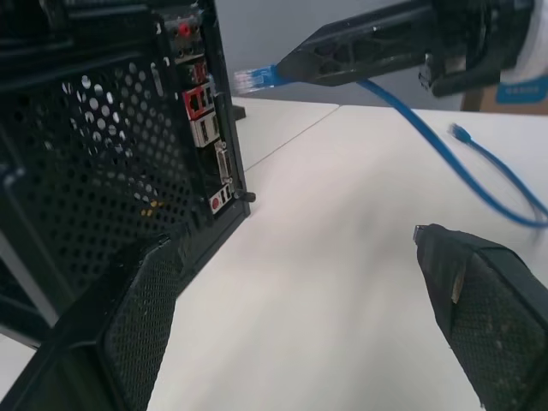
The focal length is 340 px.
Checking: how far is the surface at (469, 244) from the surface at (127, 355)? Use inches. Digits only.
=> 3.0
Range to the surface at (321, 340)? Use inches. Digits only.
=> 8.1
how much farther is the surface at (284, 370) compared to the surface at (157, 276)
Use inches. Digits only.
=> 4.5
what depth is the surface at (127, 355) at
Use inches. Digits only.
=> 2.5
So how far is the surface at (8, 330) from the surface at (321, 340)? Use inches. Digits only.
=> 8.4
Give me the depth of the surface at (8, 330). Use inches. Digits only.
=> 9.1
